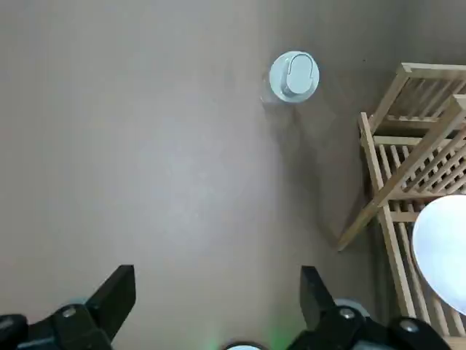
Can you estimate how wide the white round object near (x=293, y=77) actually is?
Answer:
Around 6.3 centimeters, I'd say.
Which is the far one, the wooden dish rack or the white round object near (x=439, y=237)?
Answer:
The wooden dish rack, by depth.
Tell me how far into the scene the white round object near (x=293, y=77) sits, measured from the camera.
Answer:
That's 31.9 centimeters.
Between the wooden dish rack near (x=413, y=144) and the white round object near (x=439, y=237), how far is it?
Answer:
About 19.1 centimeters.
